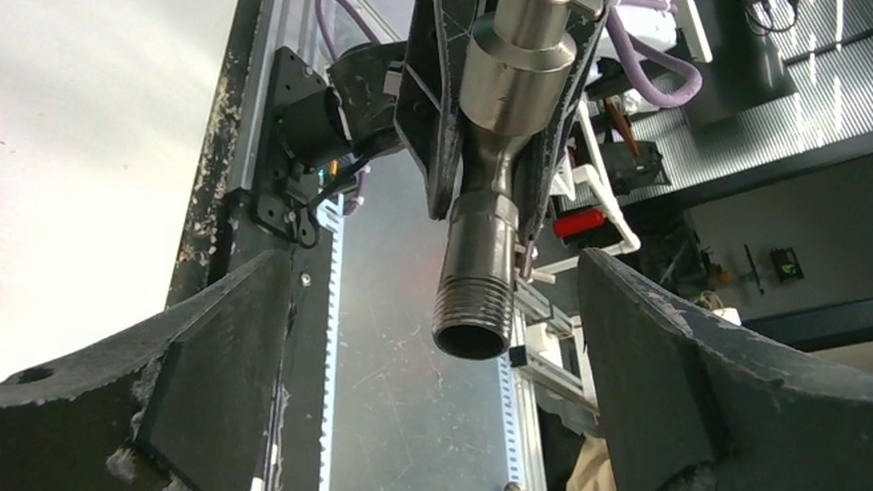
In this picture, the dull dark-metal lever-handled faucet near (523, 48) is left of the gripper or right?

Right.

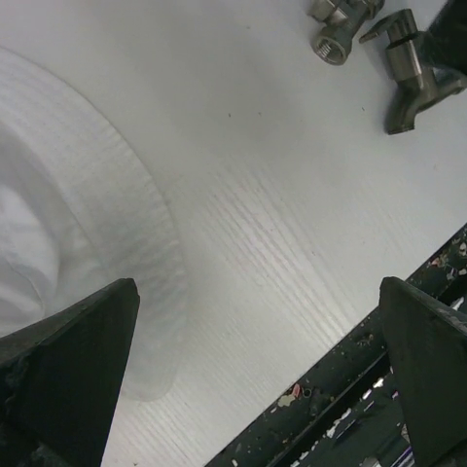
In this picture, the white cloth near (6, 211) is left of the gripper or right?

Left.

